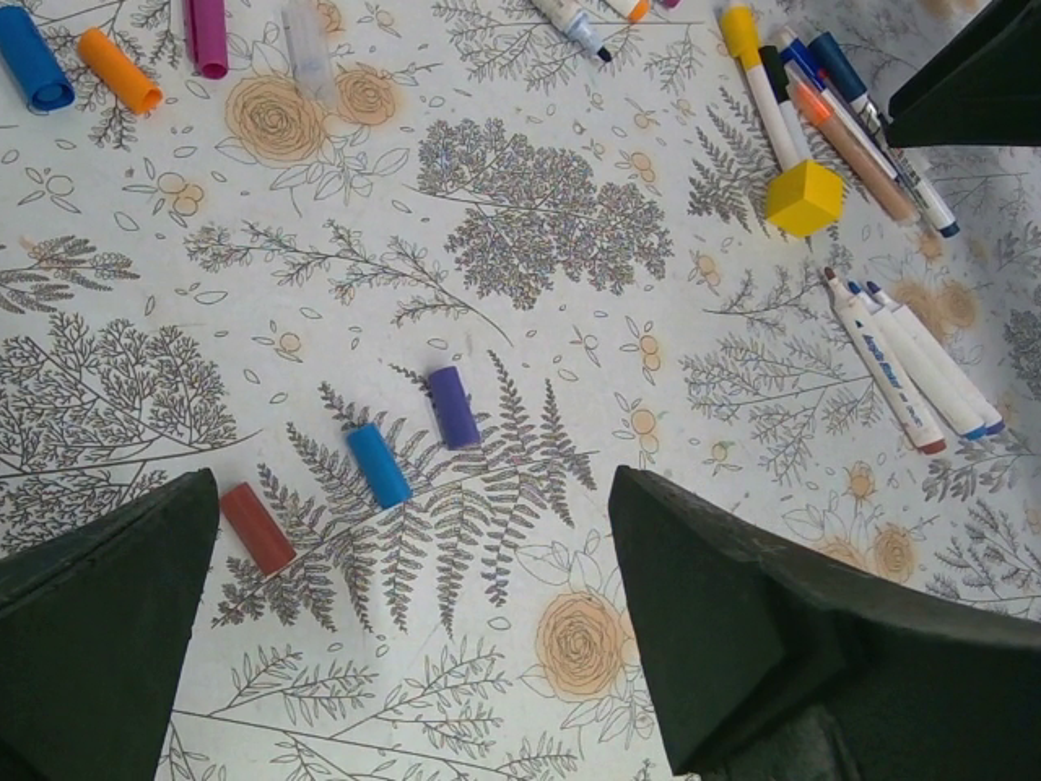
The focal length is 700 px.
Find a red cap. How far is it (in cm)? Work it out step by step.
Location: (249, 519)
Endpoints: (230, 492), (282, 567)
Size in the image = √((282 - 230)² + (567 - 492)²) = 91 px
True size ≈ 3.0 cm
Distance = focal length · true size / size in the image = 700 · 3.0 / 91 = 23.1 cm
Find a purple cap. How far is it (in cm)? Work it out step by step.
Location: (446, 383)
Endpoints: (439, 369), (465, 446)
Size in the image = √((465 - 439)² + (446 - 369)²) = 81 px
True size ≈ 3.1 cm
Distance = focal length · true size / size in the image = 700 · 3.1 / 81 = 26.8 cm
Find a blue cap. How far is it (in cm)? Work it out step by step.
Location: (370, 448)
Endpoints: (359, 428), (398, 503)
Size in the image = √((398 - 359)² + (503 - 428)²) = 85 px
True size ≈ 3.0 cm
Distance = focal length · true size / size in the image = 700 · 3.0 / 85 = 24.7 cm
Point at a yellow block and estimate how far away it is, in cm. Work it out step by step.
Location: (805, 187)
Endpoints: (768, 219), (839, 181)
Size in the image = √((839 - 768)² + (219 - 181)²) = 81 px
True size ≈ 3.9 cm
Distance = focal length · true size / size in the image = 700 · 3.9 / 81 = 33.7 cm
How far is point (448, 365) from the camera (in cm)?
27.8
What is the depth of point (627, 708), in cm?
27.1
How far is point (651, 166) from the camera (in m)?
0.345
